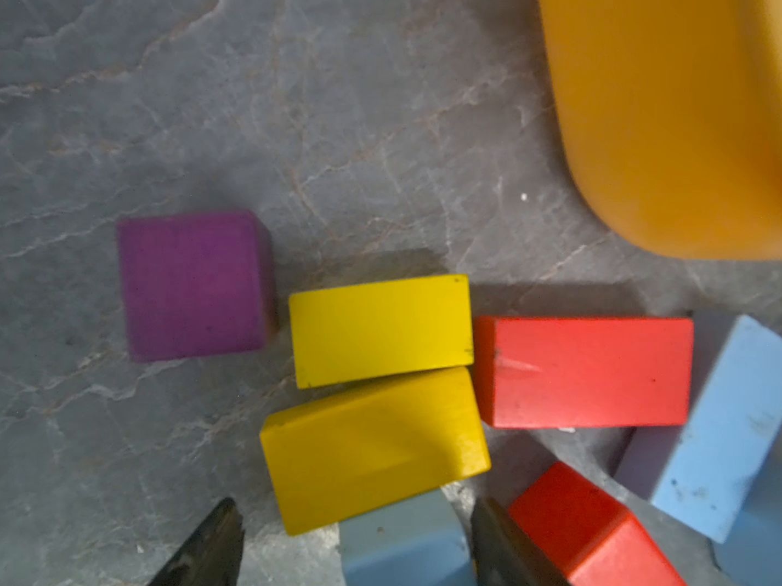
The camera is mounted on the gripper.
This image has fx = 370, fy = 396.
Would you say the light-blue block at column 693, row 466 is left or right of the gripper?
right
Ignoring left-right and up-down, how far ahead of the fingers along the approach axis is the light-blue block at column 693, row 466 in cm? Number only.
1.3
